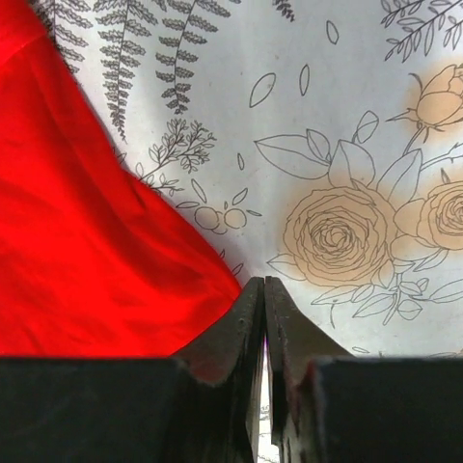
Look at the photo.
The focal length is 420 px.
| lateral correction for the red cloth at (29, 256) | 9 cm to the left |
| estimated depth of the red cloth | 17 cm |
